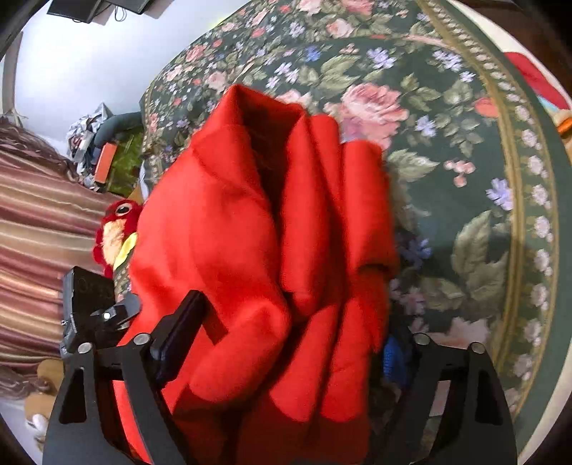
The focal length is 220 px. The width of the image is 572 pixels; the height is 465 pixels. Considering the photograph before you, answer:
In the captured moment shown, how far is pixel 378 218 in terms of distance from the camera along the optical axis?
78 mm

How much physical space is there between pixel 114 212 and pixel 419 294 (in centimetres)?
78.2

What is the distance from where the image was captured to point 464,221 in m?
0.085

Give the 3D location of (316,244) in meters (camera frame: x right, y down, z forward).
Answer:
(0.013, 0.003, 0.077)

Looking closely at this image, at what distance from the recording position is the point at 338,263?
8.4 cm

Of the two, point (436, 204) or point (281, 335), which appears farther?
point (436, 204)

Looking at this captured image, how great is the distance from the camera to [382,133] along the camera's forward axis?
11.3cm

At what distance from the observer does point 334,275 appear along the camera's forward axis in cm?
8.3

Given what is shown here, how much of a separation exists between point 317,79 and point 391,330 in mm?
176

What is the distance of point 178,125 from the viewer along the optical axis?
15.62 inches

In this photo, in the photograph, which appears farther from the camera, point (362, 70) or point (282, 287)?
point (362, 70)

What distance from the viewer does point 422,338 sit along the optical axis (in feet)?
0.222

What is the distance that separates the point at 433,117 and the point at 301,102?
9.8cm

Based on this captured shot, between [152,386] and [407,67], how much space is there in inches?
8.83

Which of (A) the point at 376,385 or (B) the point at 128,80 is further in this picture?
(B) the point at 128,80

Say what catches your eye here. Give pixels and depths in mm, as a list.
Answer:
- red plush toy [114,233]: 554 mm
- dark green floral bedspread [446,161]: 93 mm

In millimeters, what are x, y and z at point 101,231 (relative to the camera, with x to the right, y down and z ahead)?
(-620, -17, 585)

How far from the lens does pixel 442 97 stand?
0.094 metres
